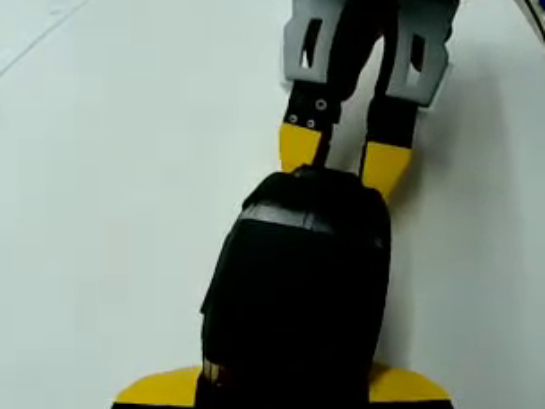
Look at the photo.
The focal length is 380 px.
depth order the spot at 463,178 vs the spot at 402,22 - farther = the spot at 463,178
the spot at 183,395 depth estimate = 90 mm
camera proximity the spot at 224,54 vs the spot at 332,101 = the spot at 332,101
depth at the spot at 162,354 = 155 mm
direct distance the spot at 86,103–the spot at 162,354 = 210 mm
